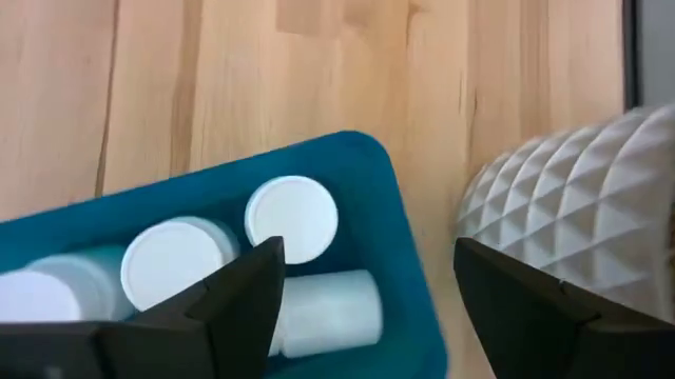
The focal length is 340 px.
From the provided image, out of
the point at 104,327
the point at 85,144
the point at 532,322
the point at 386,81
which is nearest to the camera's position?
the point at 104,327

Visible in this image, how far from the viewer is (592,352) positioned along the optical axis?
56 mm

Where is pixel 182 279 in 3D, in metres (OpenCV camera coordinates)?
(-0.057, 0.032, 0.123)

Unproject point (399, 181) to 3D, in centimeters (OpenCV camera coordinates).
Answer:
(3.9, -0.7, 22.4)

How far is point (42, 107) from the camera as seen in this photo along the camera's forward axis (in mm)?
181

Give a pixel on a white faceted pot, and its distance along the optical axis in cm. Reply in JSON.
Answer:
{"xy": [571, 232], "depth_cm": 13.7}

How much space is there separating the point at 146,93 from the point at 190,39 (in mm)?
41

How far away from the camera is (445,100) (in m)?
0.236

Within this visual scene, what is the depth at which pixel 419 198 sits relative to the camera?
227 millimetres

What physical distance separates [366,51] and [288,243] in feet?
0.489

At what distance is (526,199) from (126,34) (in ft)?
0.770

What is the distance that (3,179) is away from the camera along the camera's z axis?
0.176 meters

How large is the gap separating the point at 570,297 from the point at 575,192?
0.092 meters

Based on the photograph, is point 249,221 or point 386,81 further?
point 386,81

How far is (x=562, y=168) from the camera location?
6.04 inches

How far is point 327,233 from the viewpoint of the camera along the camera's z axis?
0.139 metres

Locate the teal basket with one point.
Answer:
[390, 242]

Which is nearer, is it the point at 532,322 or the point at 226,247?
the point at 532,322

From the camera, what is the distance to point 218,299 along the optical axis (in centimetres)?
6.5
